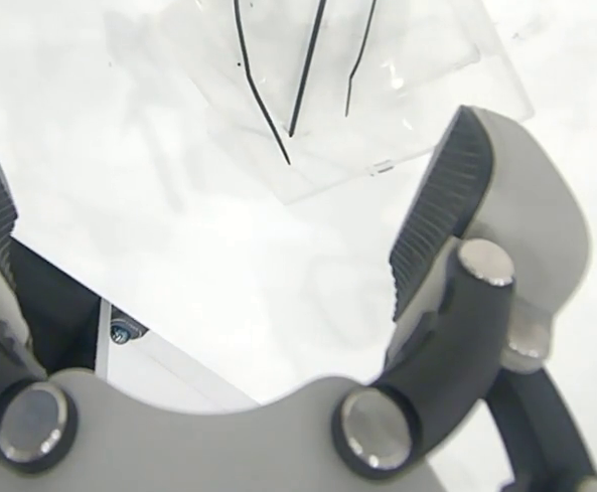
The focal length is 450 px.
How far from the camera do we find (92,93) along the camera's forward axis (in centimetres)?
19.2

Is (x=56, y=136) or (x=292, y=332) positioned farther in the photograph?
(x=292, y=332)

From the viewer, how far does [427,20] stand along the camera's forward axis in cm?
16.6

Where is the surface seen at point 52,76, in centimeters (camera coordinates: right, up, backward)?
(-11.8, 7.8, -18.6)

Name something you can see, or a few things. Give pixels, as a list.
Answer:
- clear tray [434, 33]

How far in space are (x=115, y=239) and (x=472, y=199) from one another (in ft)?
0.735

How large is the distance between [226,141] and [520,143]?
0.466 feet

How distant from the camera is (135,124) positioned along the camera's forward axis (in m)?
0.204

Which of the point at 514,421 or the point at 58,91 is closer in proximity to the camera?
the point at 514,421

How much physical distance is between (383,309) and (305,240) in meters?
0.064

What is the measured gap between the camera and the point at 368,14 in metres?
0.164

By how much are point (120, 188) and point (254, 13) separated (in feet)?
0.408

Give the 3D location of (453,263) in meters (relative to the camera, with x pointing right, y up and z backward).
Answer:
(0.024, -0.001, -0.083)

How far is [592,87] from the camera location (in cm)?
18.6

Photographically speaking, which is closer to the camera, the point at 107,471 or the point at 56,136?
the point at 107,471

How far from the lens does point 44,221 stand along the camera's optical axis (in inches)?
10.18

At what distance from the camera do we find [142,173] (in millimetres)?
226

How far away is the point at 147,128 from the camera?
0.206 metres
